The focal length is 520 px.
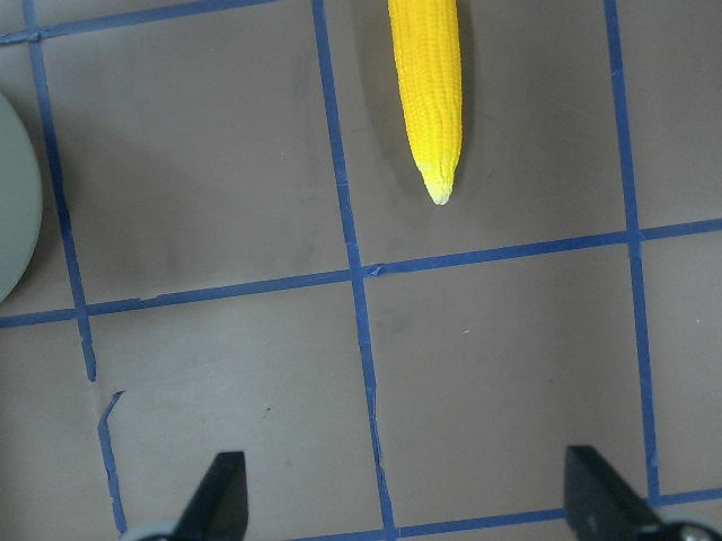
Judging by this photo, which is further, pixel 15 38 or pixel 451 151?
pixel 15 38

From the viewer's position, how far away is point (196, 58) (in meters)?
0.434

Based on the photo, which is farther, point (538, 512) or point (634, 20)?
point (538, 512)

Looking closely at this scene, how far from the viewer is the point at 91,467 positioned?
1.572 ft

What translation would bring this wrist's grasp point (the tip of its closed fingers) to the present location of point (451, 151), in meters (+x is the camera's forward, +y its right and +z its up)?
(0.241, 0.056, 0.151)

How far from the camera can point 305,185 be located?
0.445 m

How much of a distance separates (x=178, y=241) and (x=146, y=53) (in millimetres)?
158

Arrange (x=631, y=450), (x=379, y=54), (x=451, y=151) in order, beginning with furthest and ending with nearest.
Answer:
(x=631, y=450) → (x=379, y=54) → (x=451, y=151)

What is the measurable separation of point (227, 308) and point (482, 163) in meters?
0.251

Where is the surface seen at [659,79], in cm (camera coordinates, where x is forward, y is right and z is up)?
(42.8, 24.3, 15.8)

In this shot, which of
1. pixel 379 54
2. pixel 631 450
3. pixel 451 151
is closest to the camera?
pixel 451 151

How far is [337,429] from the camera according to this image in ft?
1.540

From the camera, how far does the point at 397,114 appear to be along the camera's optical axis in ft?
1.430

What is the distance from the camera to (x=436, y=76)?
388 millimetres

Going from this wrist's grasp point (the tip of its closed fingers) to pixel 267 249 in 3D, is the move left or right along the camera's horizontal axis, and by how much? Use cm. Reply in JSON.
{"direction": "left", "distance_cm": 9.4}

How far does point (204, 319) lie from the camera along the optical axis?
461mm

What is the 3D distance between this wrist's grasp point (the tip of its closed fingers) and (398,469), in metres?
0.335

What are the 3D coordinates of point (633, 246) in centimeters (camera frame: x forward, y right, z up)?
(44.4, 23.0, 2.2)

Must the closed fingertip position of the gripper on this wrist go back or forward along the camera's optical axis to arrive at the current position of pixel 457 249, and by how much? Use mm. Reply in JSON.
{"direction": "forward", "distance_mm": 288}

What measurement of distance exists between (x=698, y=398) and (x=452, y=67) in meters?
0.356

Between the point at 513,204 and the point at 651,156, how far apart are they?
12.0 centimetres

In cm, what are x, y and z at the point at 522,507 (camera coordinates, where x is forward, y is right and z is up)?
(47.4, 14.5, -21.4)

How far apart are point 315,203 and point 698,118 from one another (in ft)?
1.068

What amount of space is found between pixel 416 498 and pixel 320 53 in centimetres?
39.8

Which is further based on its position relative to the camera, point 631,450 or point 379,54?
point 631,450

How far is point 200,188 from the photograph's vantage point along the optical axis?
0.447 meters

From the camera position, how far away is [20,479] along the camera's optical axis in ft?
1.583
